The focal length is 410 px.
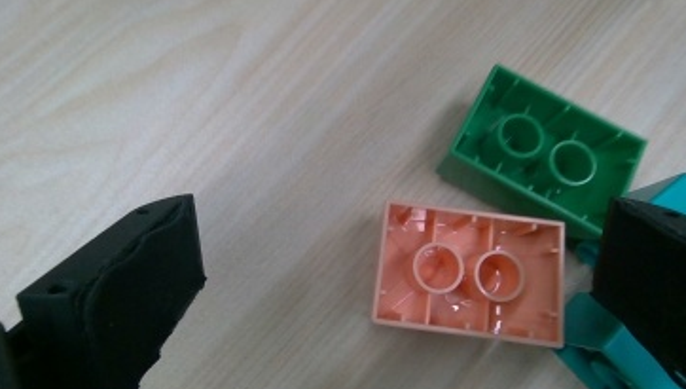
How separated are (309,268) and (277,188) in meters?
0.03

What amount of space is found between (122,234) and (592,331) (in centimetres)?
11.0

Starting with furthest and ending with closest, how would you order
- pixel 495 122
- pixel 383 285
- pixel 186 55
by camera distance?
1. pixel 186 55
2. pixel 495 122
3. pixel 383 285

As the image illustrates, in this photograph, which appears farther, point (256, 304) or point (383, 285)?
point (256, 304)

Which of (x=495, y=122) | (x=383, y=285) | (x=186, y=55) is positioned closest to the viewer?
(x=383, y=285)

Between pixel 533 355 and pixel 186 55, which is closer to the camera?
pixel 533 355

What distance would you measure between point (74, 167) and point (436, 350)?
12.9 centimetres

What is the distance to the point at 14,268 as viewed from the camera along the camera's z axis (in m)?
0.13

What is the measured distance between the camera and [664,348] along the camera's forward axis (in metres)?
0.07

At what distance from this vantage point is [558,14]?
0.15m

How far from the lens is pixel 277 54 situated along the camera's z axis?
5.75 inches

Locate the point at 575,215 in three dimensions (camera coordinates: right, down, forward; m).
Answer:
(0.062, 0.006, 0.107)

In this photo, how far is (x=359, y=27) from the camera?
0.15m

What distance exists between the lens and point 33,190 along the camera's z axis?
0.14 meters

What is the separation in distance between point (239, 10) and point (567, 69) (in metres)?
0.12

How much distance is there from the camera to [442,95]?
0.465ft

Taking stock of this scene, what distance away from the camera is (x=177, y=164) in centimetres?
13.7

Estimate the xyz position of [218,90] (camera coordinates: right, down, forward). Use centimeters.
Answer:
(-4.3, -3.6, 14.3)

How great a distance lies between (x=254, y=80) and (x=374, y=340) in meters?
0.09

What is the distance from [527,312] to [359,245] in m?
0.05

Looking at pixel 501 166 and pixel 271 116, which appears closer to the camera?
pixel 501 166

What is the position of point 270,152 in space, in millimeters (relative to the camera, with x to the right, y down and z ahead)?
(-24, -14, 137)

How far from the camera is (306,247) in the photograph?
130 mm
